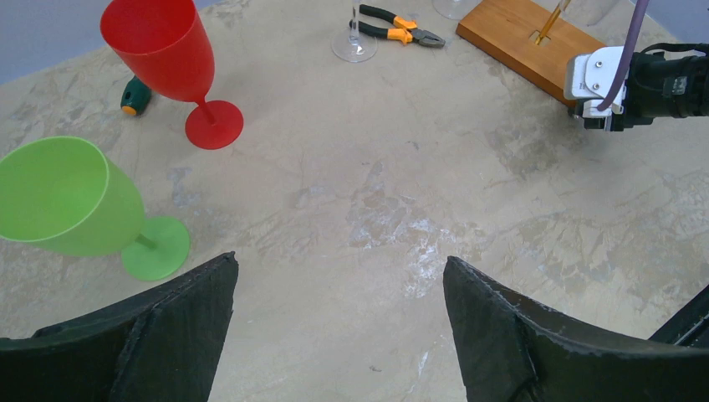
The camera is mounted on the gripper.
**A puck slides from the red goblet seen at [154, 33] horizontally toward the left border of the image. Will it go over the image's central vertical line?**
no

**With y pointing up, when moving the mouse from the green goblet seen at [72, 213] to the red goblet seen at [154, 33], is the vertical offset positive or negative?**
positive

